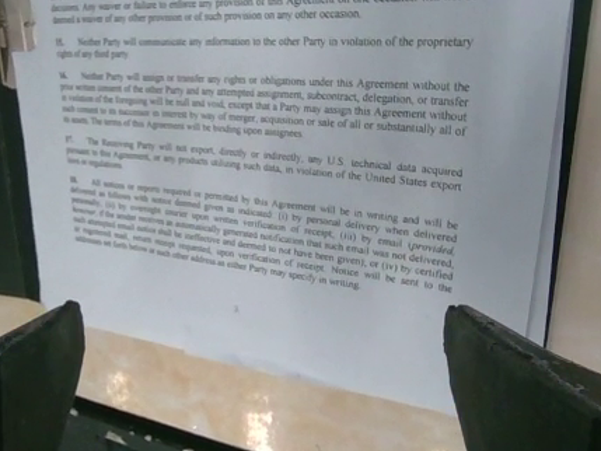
<question>does the point at 335,385 exceed 15 centimetres in distance from the camera
(yes/no)</question>
<answer>yes</answer>
<question>What's the distance from my viewpoint to the point at 489,60? No need to be exact. Write numbers in words.</question>
<answer>eighteen centimetres</answer>
<question>What depth does the camera see the point at 547,244 at? No need to be exact. Write numbers in words.</question>
<answer>nineteen centimetres</answer>
<question>Could you check if the point at 521,392 is closer to the camera than 4 centimetres? (yes/no)</question>
<answer>no</answer>
<question>What distance separates the point at 558,405 from the camera? No need to be exact. Write numbers in words.</question>
<answer>nine centimetres</answer>
